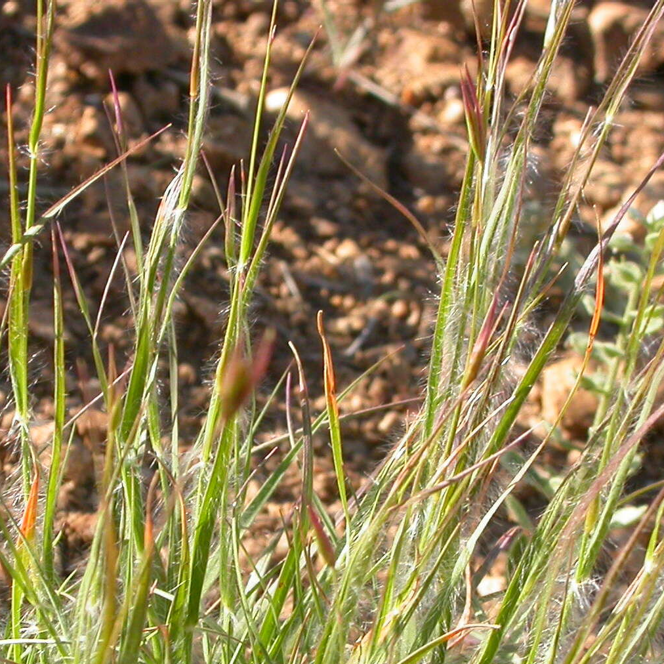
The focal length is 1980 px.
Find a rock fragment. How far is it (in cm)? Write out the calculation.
Position in the image: (330, 138)
Endpoints: (271, 90), (388, 184)
Span in pixels = √((388 − 271)² + (184 − 90)²) = 150 px
Actual span ≈ 4.5 cm
Depth = focal length × actual span ÷ span in pixels = 1980 × 4.5 ÷ 150 = 59.4 cm
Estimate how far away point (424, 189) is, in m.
0.601
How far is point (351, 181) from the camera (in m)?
0.601
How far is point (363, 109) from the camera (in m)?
0.616
